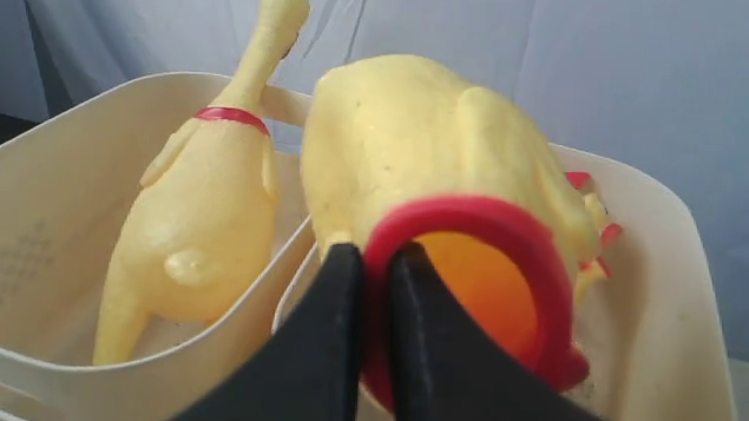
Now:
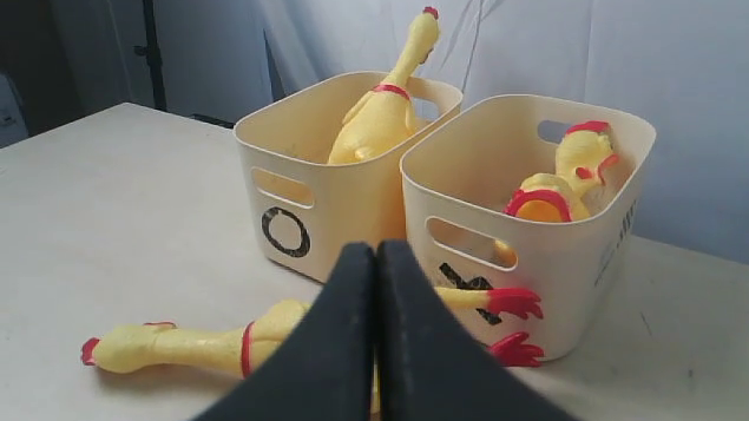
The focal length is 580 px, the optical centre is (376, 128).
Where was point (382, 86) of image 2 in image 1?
[218, 110]
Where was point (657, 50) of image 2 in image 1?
[628, 51]
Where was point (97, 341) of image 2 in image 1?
out of view
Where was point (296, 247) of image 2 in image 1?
out of view
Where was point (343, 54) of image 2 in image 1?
[147, 25]
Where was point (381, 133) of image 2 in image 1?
[220, 214]
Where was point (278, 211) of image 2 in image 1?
out of view
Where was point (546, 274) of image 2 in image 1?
out of view
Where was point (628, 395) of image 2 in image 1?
out of view
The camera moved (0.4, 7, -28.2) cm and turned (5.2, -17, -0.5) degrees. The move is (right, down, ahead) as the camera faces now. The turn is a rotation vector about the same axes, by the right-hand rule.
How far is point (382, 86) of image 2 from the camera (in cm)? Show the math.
In image 1: (218, 110)
Lens distortion: small
Without the rotation = (218, 110) rotated by (-5.2, 17, 0.5) degrees = (394, 162)
Disparity in y = 162 - 86 = 76 px
Pixels from centre = 162 - 128 = 34 px
Depth = (focal length × move down - pixels from centre × move ahead) / disparity = (580 × 7 - 34 × (-28.2)) / 76 = (4060 - (-958.8)) / 76 = 5018.8 / 76 = 66.0 cm
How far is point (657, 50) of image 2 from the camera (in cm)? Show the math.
In image 1: (628, 51)
Lens distortion: small
Without the rotation = (628, 51) rotated by (-5.2, 17, 0.5) degrees = (868, 98)
Disparity in x = 868 - 657 = 211 px
Pixels from centre = 868 - 376 = 492 px
Depth = (focal length × move right - pixels from centre × move ahead) / disparity = (580 × 0.4 - 492 × (-28.2)) / 211 = (232 - (-13874.4)) / 211 = 14106.4 / 211 = 66.9 cm
